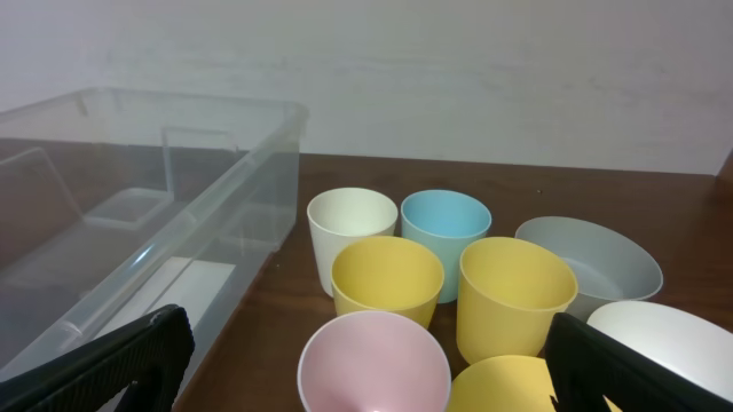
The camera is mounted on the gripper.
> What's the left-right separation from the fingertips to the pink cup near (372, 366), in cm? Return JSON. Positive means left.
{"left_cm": -0.5}
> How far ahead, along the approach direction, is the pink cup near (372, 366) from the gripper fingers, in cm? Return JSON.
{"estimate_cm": 9.6}
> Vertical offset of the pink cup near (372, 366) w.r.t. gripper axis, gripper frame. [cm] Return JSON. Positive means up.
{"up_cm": -11.6}
